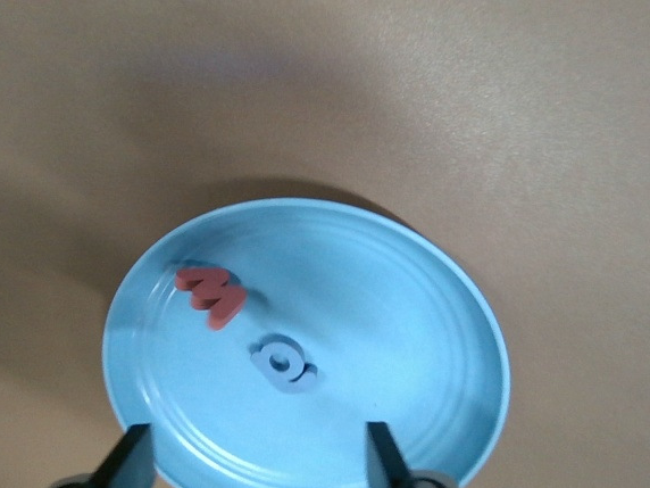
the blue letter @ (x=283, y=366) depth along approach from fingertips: 2.4 in
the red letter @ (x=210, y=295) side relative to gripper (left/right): left
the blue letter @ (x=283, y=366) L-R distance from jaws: right: 0.3 in
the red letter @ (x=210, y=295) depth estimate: 8.1 in
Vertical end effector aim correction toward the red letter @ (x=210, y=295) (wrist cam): up
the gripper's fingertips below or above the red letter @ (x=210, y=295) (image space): below
